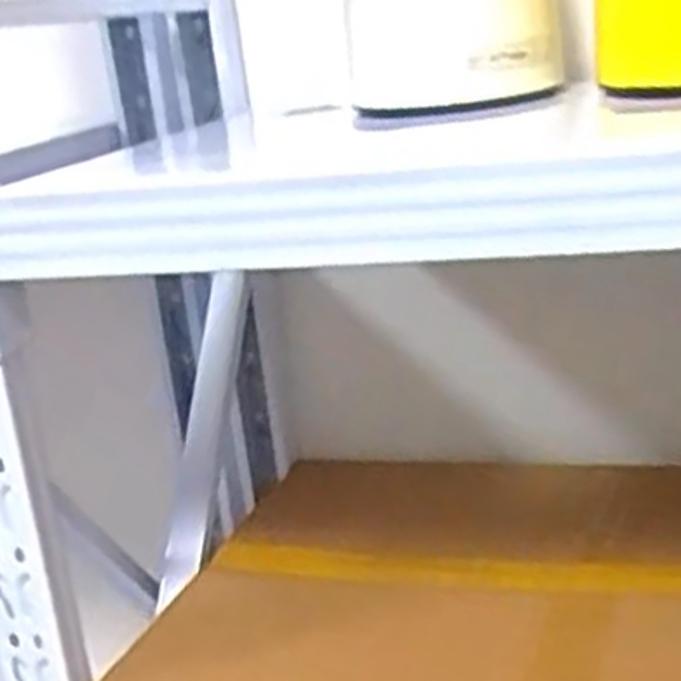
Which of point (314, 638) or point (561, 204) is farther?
point (314, 638)

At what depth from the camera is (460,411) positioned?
42.95 inches

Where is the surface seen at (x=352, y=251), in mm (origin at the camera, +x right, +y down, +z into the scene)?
(7, -46, 615)

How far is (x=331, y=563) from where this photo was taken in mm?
915

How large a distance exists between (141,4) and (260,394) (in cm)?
37.4

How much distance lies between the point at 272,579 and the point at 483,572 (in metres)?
0.162

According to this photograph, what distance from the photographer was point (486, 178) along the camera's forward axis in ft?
1.893

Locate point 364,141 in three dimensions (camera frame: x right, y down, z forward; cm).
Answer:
(1.9, -15.0, 89.2)

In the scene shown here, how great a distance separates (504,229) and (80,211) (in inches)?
9.46

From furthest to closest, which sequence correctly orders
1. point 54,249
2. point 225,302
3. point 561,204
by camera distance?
point 225,302 → point 54,249 → point 561,204

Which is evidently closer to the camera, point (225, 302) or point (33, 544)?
point (33, 544)

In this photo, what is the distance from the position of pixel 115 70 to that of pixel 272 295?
247mm

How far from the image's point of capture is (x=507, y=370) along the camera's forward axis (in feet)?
3.425

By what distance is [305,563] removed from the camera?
36.52 inches

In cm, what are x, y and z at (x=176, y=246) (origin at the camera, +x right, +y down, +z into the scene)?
(-8.9, -5.1, 65.0)

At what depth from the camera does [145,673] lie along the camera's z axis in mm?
771

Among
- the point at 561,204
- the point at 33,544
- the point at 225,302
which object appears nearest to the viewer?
the point at 561,204

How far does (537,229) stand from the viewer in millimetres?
566

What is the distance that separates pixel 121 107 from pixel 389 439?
1.303 feet

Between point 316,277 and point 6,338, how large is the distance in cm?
39.4

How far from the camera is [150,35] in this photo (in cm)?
105.8

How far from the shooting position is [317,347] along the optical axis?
1110mm

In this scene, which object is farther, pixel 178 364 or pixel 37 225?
pixel 178 364
